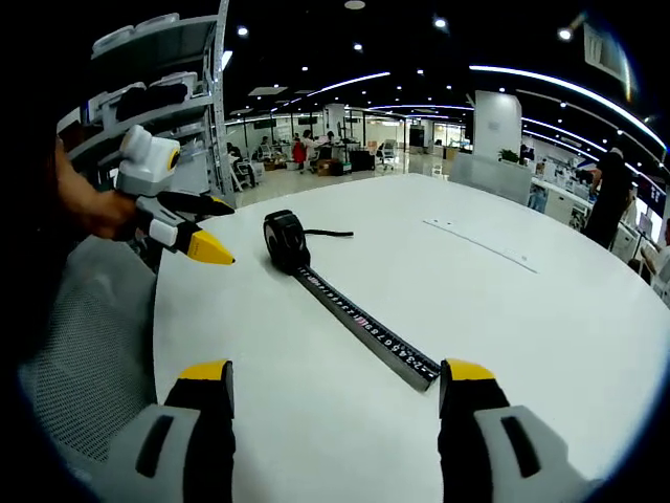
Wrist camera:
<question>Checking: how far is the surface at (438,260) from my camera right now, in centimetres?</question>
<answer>36.0 centimetres</answer>
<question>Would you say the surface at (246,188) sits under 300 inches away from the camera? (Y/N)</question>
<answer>Y</answer>
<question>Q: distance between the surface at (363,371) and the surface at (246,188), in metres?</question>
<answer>4.647 metres</answer>
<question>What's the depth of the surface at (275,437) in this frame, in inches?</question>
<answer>5.3 inches</answer>
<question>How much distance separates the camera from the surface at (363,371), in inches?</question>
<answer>7.7 inches</answer>
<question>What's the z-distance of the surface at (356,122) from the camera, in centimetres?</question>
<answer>511.3 centimetres</answer>
